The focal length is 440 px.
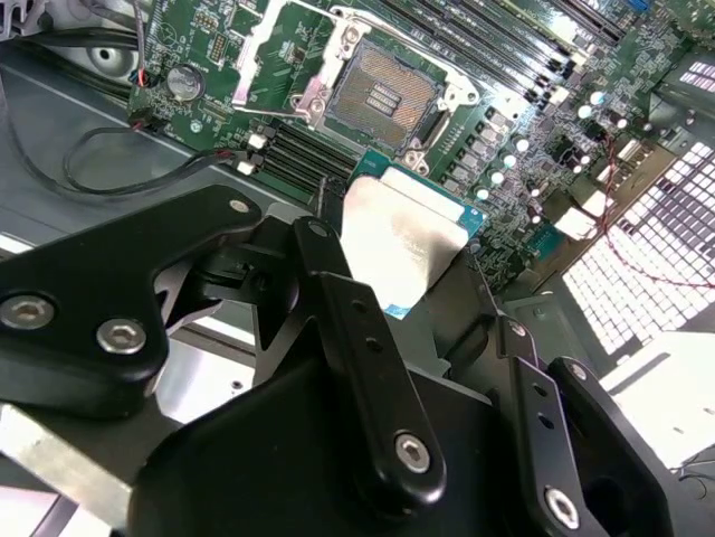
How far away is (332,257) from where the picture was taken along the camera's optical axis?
105 mm

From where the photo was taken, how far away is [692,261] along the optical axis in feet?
0.743

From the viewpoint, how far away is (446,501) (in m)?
0.067

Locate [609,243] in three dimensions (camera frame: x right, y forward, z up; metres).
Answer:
(0.159, 0.276, 0.014)

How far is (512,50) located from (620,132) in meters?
0.092

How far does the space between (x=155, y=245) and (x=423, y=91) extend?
0.232 metres

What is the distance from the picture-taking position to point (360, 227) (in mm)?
144

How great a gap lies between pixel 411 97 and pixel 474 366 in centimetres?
20.4

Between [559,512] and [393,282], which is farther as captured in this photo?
[393,282]

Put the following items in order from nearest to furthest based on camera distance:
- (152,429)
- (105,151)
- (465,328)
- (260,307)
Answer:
(152,429) < (260,307) < (465,328) < (105,151)

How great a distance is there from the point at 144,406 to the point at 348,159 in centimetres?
25.2

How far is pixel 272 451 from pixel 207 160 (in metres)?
0.233

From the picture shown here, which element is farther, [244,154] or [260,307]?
[244,154]

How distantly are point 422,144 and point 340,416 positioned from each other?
0.251 metres

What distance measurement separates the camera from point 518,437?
0.079 metres

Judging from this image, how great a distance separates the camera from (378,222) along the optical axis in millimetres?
144

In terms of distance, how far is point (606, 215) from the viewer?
28.8 cm

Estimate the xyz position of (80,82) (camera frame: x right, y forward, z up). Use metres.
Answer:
(-0.185, 0.293, 0.123)

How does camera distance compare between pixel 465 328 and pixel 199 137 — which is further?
pixel 199 137

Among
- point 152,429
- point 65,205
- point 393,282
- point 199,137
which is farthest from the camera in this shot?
point 199,137

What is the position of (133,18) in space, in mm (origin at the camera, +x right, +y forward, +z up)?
(-138, 270, 153)

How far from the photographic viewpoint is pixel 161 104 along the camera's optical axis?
284mm

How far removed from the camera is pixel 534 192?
0.300 metres
